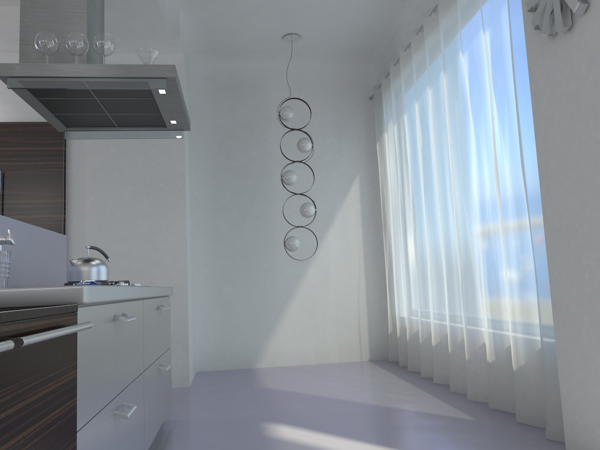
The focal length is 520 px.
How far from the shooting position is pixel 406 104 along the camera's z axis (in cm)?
491

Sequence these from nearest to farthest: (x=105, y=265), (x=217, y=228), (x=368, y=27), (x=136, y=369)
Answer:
(x=136, y=369), (x=105, y=265), (x=368, y=27), (x=217, y=228)

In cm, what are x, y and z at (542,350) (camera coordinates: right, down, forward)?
(131, 68, 280)

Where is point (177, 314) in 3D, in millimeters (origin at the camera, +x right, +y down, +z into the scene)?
(-1143, 838, 4840)

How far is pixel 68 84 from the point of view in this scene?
108 inches

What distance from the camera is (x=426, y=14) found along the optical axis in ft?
14.3

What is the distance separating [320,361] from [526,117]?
3.73m

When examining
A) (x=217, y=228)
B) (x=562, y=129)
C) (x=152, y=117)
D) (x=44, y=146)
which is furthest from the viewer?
(x=217, y=228)

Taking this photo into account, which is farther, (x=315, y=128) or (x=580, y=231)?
(x=315, y=128)

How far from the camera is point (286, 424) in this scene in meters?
3.32

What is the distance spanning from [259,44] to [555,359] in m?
4.34

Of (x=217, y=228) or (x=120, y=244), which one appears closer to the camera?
(x=120, y=244)

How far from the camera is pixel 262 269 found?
585 cm

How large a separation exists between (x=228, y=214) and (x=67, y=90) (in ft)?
9.95

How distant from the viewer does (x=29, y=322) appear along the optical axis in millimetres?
1162

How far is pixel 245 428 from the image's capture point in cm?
327

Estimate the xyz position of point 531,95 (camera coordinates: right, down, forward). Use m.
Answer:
(1.24, -0.69, 2.79)

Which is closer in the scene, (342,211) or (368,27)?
(368,27)

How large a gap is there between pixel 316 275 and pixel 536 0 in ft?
12.6

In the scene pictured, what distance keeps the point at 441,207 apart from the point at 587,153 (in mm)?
1821

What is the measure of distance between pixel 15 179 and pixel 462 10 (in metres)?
4.05

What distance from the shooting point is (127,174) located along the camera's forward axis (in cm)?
494

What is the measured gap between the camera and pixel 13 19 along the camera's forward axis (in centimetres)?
468
